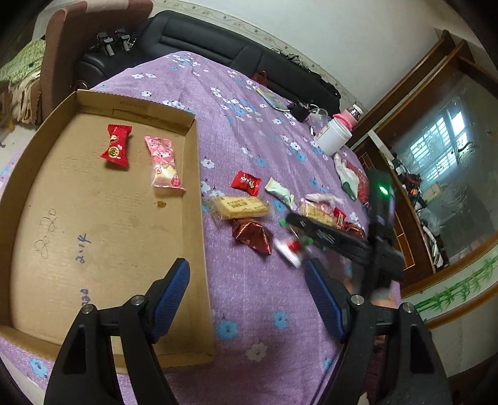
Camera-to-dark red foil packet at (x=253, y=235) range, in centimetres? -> about 22.2 cm
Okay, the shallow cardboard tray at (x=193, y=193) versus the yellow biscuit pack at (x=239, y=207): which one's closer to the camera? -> the shallow cardboard tray
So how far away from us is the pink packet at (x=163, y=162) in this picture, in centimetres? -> about 20.4 cm
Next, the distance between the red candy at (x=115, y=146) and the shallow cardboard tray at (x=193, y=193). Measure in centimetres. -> about 11.2 cm
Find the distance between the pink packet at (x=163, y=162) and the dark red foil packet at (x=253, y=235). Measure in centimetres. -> about 13.5 cm
